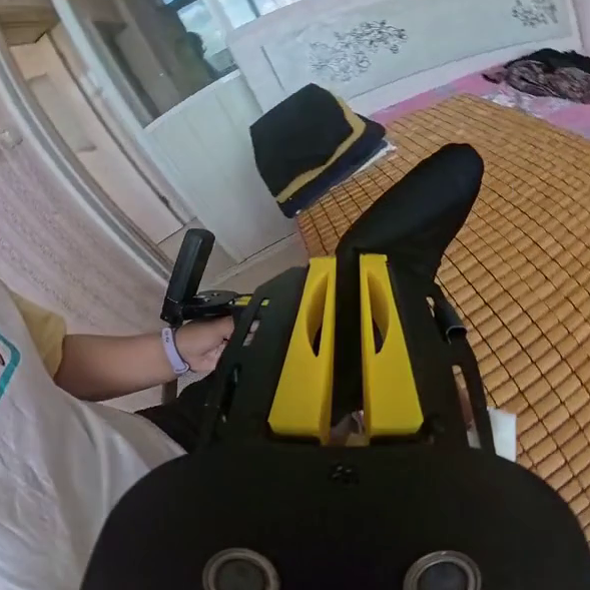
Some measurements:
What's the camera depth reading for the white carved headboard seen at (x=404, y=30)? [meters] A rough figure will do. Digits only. 0.84
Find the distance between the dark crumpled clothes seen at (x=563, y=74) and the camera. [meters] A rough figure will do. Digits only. 0.57
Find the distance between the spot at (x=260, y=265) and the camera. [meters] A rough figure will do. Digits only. 2.03
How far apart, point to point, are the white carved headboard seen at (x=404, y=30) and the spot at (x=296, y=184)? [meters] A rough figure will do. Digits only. 0.96
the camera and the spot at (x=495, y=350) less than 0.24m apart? Nope.
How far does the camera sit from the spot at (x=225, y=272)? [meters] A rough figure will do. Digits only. 2.12
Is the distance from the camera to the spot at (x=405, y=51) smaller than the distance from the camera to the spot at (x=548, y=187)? Nope.
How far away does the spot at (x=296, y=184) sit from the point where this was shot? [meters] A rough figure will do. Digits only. 0.86
